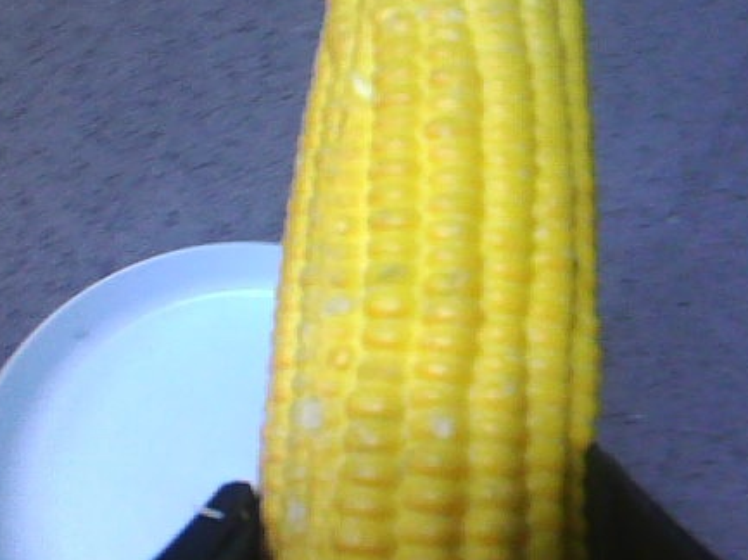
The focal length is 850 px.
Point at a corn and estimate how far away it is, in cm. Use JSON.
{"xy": [436, 384], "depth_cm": 9.8}
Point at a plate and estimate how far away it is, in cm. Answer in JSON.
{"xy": [116, 419], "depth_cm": 31.6}
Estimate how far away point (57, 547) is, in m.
0.296
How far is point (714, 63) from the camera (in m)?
0.418
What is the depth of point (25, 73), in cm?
39.0
